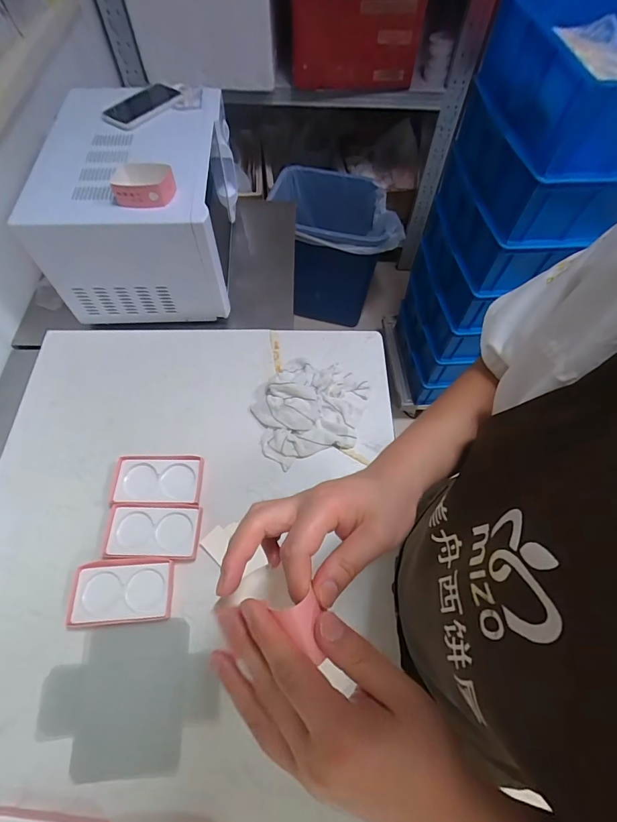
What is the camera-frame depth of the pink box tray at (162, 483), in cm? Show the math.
Opposite edges: (114, 480), (202, 480)
Actual span across the line of sight ≈ 15.3 cm
Span in pixels = 202 − 114 = 88 px
Focal length ≈ 390 px
Distance from the camera = focal length × actual span ÷ span in pixels = 390 × 15.3 ÷ 88 = 67.8 cm
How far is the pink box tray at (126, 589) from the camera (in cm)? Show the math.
Opposite edges: (71, 594), (172, 591)
Actual span across the line of sight ≈ 15.4 cm
Span in pixels = √((172 − 71)² + (594 − 591)²) = 101 px
Distance from the camera = focal length × actual span ÷ span in pixels = 390 × 15.4 ÷ 101 = 59.5 cm
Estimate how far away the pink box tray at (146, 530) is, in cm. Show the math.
Opposite edges: (107, 530), (199, 534)
Actual span across the line of sight ≈ 15.1 cm
Span in pixels = √((199 − 107)² + (534 − 530)²) = 92 px
Distance from the camera = focal length × actual span ÷ span in pixels = 390 × 15.1 ÷ 92 = 64.0 cm
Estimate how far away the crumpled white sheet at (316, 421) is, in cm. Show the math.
Opposite edges: (250, 406), (365, 406)
Actual span across the line of sight ≈ 21.8 cm
Span in pixels = 365 − 250 = 115 px
Distance from the camera = focal length × actual span ÷ span in pixels = 390 × 21.8 ÷ 115 = 73.9 cm
